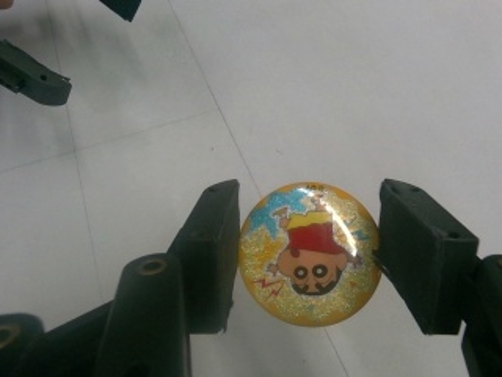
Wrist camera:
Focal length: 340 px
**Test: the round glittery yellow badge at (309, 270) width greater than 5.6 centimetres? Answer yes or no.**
No

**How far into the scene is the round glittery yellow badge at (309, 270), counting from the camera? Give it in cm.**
8

